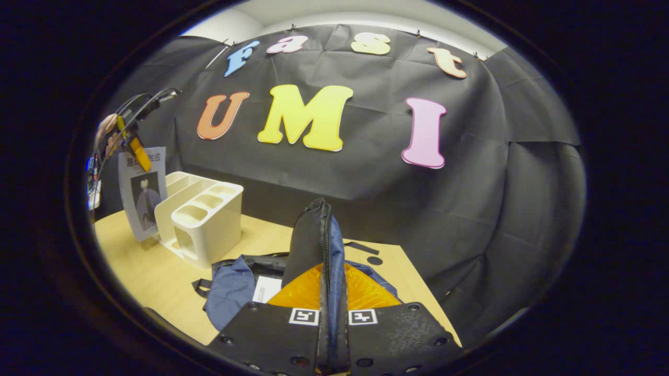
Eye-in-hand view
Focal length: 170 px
Can you estimate how far the surface at (235, 168) is from the surface at (223, 114) (inches)? Leave out the unit. 13
At what distance from the camera does the surface at (223, 114) appear (inches)? Leave out the unit. 23
depth from camera for the surface at (340, 268)
In inches, please. Leave out the unit. 5
How far does the camera sit from the surface at (264, 86) (inches)? Leave out the unit. 22
what is distance between the surface at (264, 86) and the surface at (340, 268)
In inches, please. Leave out the unit. 33
Give me the depth of the surface at (235, 168). In inches, please. Leave out the unit. 25
Out of the surface at (417, 149) and the surface at (292, 124), which one is the farther away? surface at (292, 124)
Distance of the surface at (352, 199) from the lens (inches)? Leave out the unit. 23
